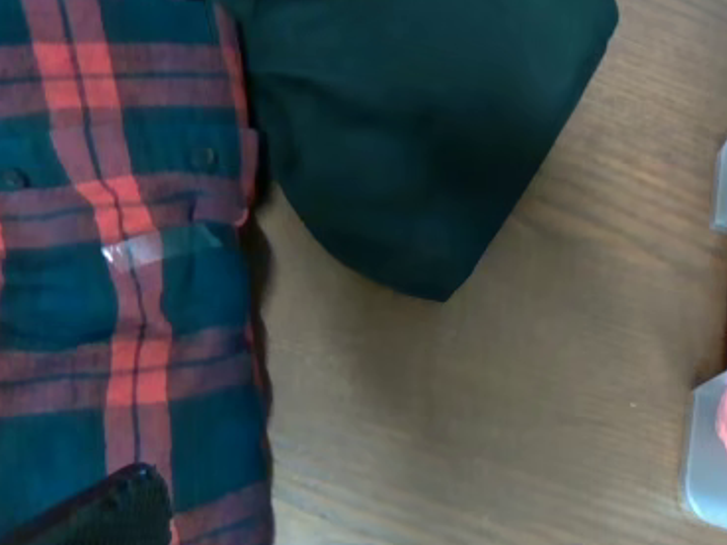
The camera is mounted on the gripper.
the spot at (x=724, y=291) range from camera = 14.0 in
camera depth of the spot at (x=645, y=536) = 12.4 in
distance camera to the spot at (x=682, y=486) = 12.7 in
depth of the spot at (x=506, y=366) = 13.5 in
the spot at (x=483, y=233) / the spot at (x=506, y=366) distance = 2.9 in
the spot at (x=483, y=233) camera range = 13.6 in
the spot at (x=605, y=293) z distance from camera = 14.0 in
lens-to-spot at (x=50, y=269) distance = 12.4 in
